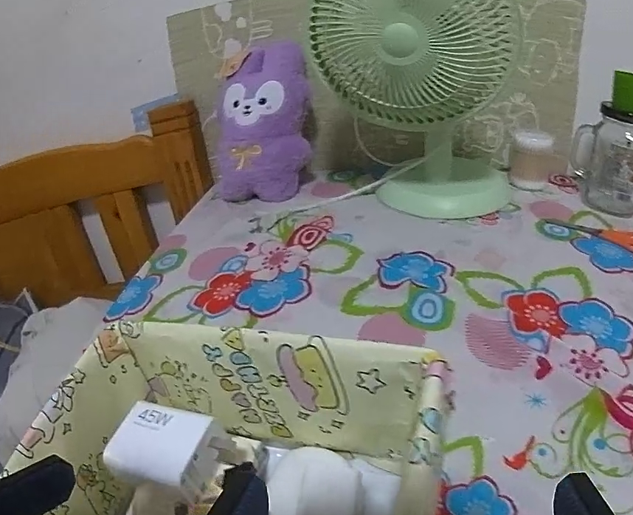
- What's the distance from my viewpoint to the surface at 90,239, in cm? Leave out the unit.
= 83.7
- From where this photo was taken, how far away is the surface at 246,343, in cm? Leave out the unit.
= 22.3
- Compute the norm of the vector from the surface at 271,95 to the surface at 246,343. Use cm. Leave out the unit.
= 43.6
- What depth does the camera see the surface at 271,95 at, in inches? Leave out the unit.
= 22.6
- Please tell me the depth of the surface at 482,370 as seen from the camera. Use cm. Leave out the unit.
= 30.0
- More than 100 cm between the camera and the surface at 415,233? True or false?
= False
